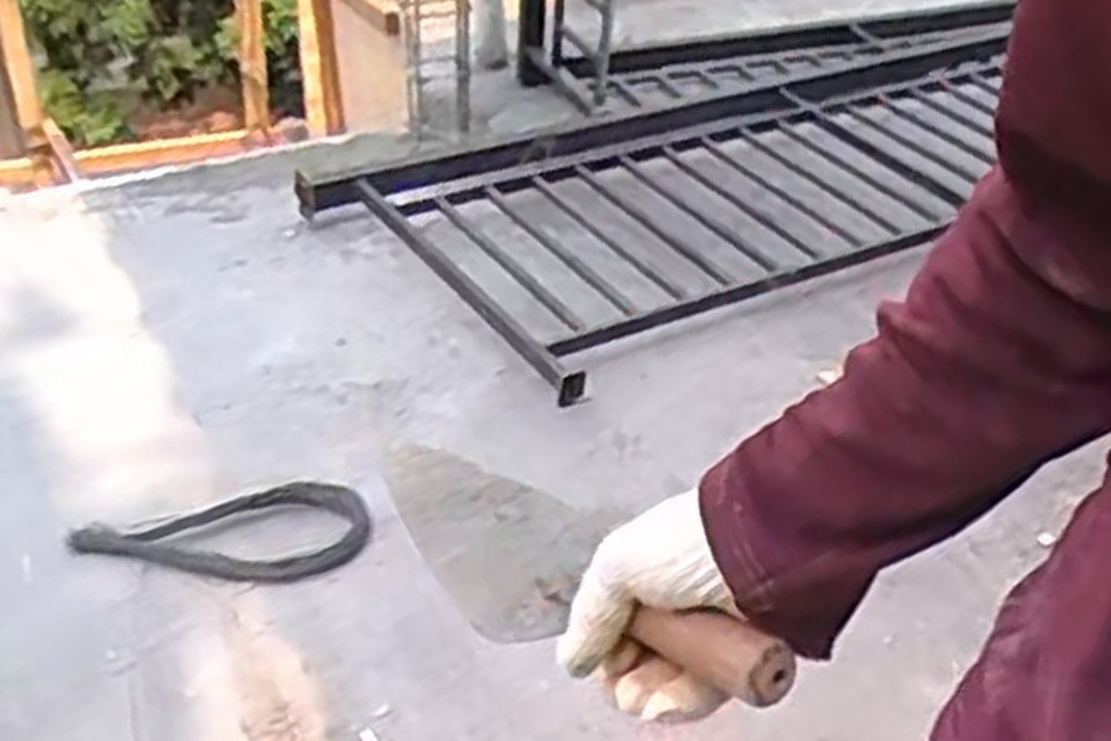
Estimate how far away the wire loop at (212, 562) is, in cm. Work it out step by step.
Opposite edges: (74, 553), (358, 492)
Actual span ≈ 40.0 cm
Span in the image = √((358 - 74)² + (553 - 492)²) = 290 px
Focal length ≈ 1230 px
Depth = focal length × actual span / span in the image = 1230 × 40.0 / 290 = 169.7 cm
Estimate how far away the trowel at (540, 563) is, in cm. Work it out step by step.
Opposite edges: (395, 508), (797, 665)
Actual span ≈ 22.7 cm
Span in the image = √((797 - 395)² + (665 - 508)²) = 432 px
Depth = focal length × actual span / span in the image = 1230 × 22.7 / 432 = 64.6 cm
